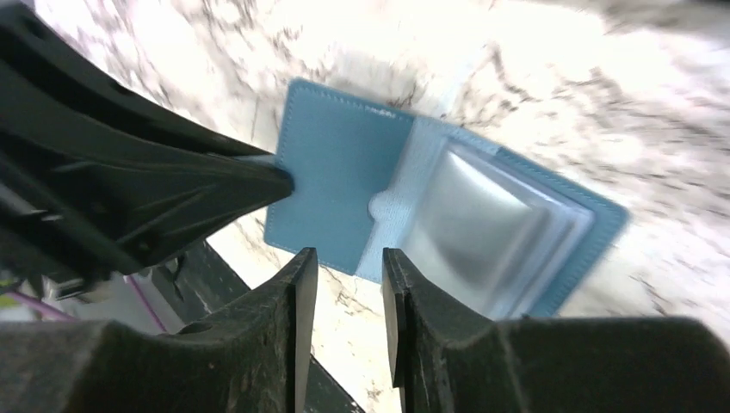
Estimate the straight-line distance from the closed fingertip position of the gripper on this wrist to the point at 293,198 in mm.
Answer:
61

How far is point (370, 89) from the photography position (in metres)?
0.20

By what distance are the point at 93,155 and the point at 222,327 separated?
9.7 cm

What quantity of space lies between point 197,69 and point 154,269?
0.804 feet

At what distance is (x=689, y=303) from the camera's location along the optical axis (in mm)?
141

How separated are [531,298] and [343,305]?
128mm

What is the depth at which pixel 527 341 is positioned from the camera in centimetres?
3.4

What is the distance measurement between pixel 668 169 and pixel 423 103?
0.336 feet

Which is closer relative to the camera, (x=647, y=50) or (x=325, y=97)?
(x=647, y=50)

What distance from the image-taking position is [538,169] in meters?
0.16

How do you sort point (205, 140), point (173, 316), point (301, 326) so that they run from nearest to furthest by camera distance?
point (301, 326) → point (205, 140) → point (173, 316)

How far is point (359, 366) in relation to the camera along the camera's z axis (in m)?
0.26

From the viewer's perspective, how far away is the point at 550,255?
15.4 centimetres

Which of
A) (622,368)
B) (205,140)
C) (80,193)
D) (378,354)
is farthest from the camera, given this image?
(378,354)

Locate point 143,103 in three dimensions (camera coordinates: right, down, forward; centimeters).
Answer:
(-9.6, -4.5, 15.9)

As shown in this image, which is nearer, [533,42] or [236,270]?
[533,42]

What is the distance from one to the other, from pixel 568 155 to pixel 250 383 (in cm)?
14.4

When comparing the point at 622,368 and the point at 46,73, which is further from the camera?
the point at 46,73

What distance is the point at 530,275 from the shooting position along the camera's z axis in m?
0.16

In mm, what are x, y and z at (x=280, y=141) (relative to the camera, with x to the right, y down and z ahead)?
(-42, -32, 180)

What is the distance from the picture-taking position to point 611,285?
0.507 ft

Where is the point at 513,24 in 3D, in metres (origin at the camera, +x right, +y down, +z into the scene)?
(0.060, -0.076, 0.152)

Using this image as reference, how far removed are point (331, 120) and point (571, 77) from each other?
0.10 meters

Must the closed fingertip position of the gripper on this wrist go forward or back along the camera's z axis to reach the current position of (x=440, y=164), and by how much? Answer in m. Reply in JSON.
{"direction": "forward", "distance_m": 0.020}

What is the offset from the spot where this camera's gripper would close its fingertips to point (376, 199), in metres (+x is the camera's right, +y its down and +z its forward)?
(0.011, -0.023, 0.036)

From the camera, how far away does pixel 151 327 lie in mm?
461

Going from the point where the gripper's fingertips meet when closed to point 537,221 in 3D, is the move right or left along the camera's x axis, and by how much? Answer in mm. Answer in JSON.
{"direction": "right", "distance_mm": 75}
